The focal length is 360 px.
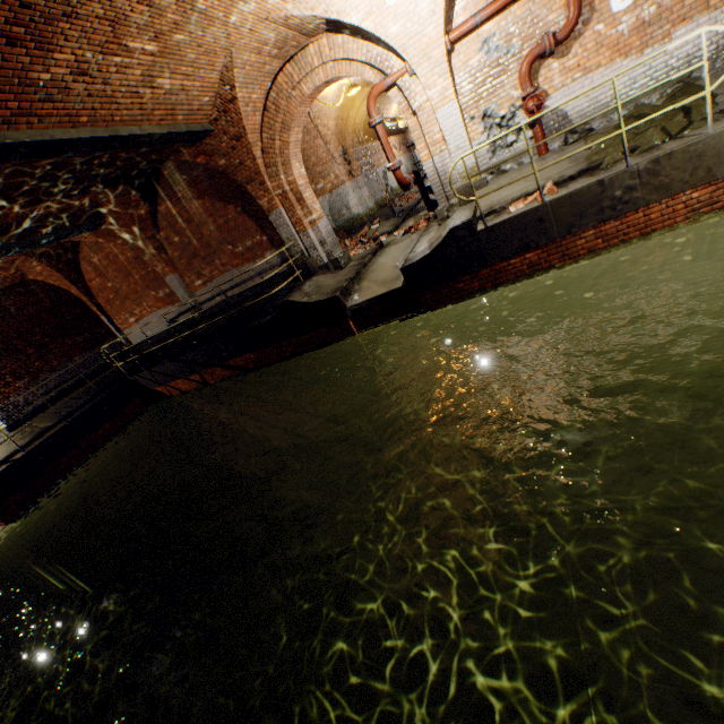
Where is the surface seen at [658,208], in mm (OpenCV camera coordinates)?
(4867, -2513, 5934)

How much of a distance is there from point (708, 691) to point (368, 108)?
11.2 meters

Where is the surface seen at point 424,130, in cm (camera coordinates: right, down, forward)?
(140, -517, 809)

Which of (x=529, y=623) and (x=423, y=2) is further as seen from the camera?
(x=423, y=2)

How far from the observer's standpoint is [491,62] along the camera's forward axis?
7.24m

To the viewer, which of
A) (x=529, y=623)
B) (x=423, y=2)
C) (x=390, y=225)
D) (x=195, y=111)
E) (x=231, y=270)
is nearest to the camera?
(x=529, y=623)

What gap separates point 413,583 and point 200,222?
1135 cm

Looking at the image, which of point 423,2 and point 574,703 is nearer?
point 574,703

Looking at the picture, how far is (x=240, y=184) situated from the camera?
10.1 meters

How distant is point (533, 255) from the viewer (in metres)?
6.86

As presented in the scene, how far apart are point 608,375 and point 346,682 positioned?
7866 millimetres

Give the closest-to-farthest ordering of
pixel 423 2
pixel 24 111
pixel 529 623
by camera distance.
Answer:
1. pixel 24 111
2. pixel 529 623
3. pixel 423 2

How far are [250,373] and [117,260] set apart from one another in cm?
709

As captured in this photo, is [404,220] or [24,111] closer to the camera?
[24,111]

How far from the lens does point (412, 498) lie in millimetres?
8922

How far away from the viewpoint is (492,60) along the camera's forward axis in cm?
721

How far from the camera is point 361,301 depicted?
28.3ft

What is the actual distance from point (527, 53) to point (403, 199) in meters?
12.2

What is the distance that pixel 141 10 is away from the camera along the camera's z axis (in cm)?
465

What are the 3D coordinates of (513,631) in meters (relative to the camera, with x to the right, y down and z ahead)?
(2.49, 4.44, 5.96)

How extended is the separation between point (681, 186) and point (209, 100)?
882cm

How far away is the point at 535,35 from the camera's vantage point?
6.85m

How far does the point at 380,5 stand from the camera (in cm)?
655
